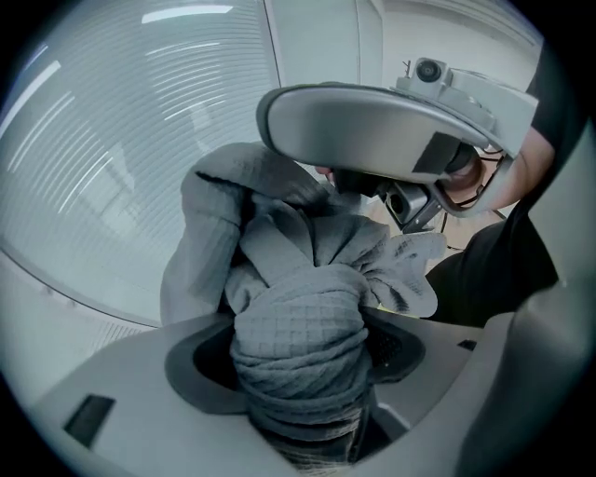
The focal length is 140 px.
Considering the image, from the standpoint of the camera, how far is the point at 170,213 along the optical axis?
38.9 centimetres

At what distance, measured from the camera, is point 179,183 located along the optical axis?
0.368 metres

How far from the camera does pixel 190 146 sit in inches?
13.19

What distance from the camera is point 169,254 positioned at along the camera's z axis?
1.452 feet

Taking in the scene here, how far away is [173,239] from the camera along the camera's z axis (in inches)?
17.18

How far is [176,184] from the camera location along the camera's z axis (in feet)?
1.190

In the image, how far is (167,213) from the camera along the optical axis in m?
0.377

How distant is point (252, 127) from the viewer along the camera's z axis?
468 millimetres
